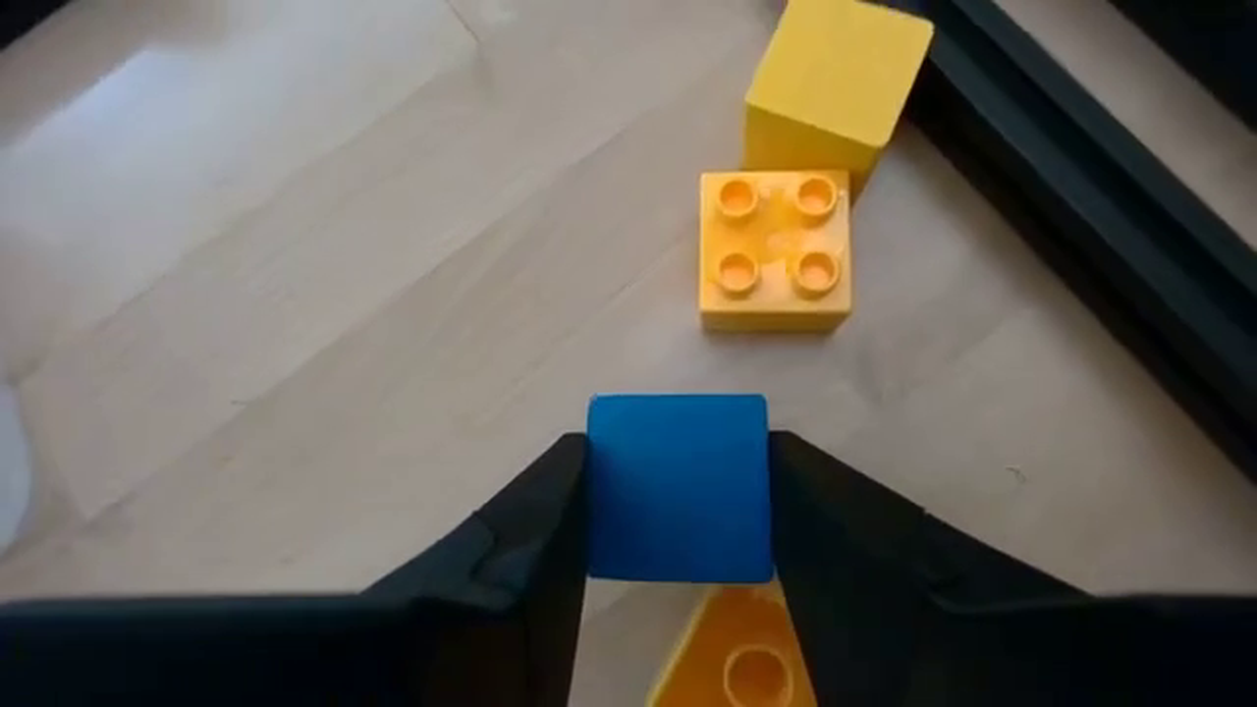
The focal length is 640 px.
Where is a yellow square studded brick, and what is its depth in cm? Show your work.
Position in the image: (776, 246)
Edge pixels: (775, 171), (775, 330)
Apparent size = 330 - 171 = 159 px
Real size ~ 3.5 cm
Distance = focal length * real size / apparent size = 640 * 3.5 / 159 = 14.1 cm
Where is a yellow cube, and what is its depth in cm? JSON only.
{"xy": [835, 69], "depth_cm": 13.2}
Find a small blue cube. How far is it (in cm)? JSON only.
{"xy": [678, 482], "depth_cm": 10.0}
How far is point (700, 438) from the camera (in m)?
0.102
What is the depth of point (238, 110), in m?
0.186
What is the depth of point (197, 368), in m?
0.177
